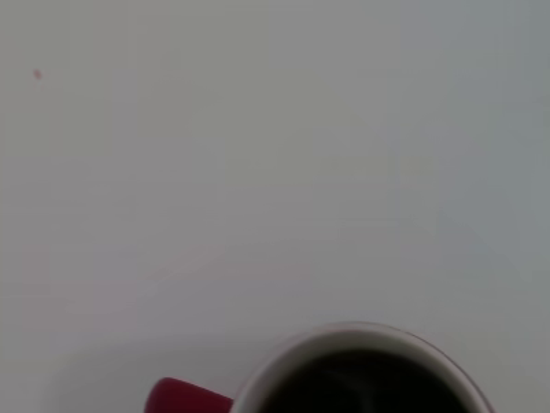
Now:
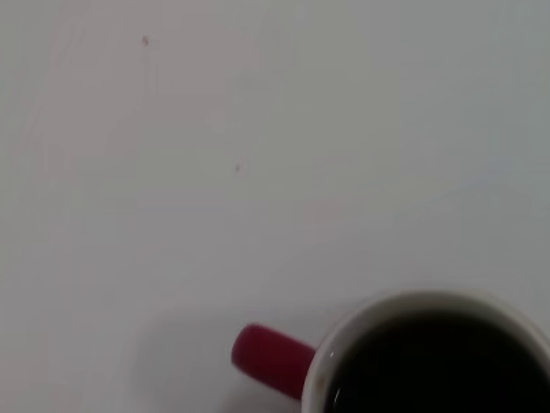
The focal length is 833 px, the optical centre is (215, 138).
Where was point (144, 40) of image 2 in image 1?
[43, 75]
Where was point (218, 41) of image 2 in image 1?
[119, 76]
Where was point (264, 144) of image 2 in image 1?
[164, 181]
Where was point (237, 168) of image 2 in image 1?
[137, 206]
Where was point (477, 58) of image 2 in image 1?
[374, 94]
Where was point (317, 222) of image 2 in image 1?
[217, 261]
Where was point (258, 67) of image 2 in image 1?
[159, 103]
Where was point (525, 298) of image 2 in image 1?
[422, 334]
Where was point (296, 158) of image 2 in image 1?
[197, 195]
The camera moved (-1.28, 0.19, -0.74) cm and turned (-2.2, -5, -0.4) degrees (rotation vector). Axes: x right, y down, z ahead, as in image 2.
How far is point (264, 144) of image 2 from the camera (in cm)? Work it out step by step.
In image 1: (164, 181)
Lens distortion: small
Without the rotation = (164, 181) rotated by (2.2, 5, 0.4) degrees = (237, 149)
Parallax in x = 237 − 264 = -27 px
Pixels from centre = 237 − 215 = 22 px
Depth = (focal length × move right − pixels from centre × move ahead) / parallax = (833 × (-1.28) − 22 × (-0.74)) / (-27) = (-1066.24 − (-16.28)) / (-27) = -1049.96 / (-27) = 38.9 cm
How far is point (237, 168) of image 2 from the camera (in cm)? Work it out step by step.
In image 1: (137, 206)
Lens distortion: small
Without the rotation = (137, 206) rotated by (2.2, 5, 0.4) degrees = (210, 173)
Parallax in x = 210 − 237 = -27 px
Pixels from centre = 210 − 215 = -5 px
Depth = (focal length × move right − pixels from centre × move ahead) / parallax = (833 × (-1.28) − (-5) × (-0.74)) / (-27) = (-1066.24 − 3.7) / (-27) = -1069.94 / (-27) = 39.6 cm
